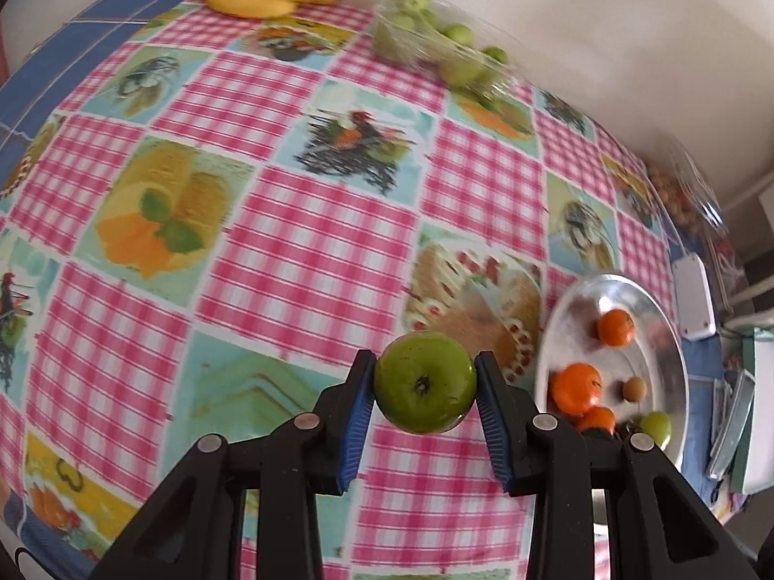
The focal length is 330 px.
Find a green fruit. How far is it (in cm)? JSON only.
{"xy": [426, 372], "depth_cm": 10.2}
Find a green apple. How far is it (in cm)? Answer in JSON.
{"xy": [462, 34], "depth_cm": 34.4}
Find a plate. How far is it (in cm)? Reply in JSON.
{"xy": [653, 355], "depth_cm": 29.1}
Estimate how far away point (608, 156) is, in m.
0.44
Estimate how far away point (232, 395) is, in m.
0.16
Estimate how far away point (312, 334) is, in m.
0.19
